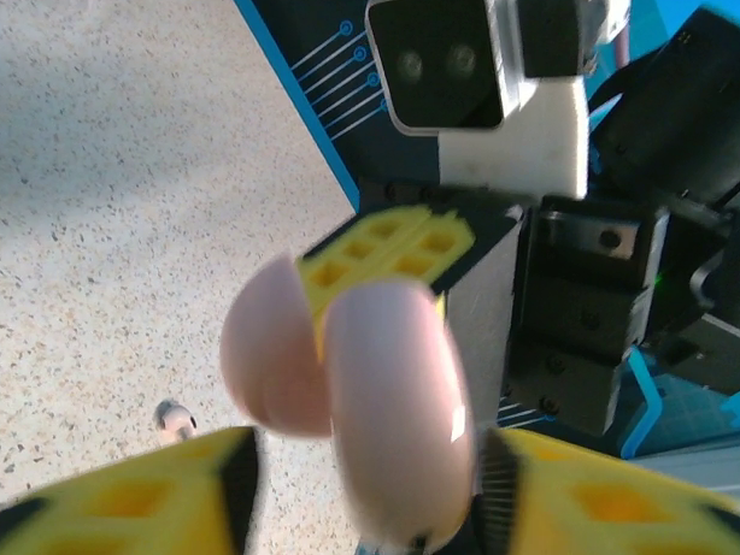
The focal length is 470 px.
Measure how much further back the pale earbud at column 171, row 415 is relative to the case at column 397, row 400.
0.210 meters
Taking 0.1 meters as the threshold, is point column 411, row 210 beyond it from the camera?
yep
Could you work out the distance between the pale earbud at column 171, row 415 and the case at column 397, row 400?
0.254 meters
What's the distance from my viewpoint to point column 141, row 419?
0.275 meters
Which is nearest the camera out of point column 23, row 264 and point column 156, row 187?
point column 23, row 264
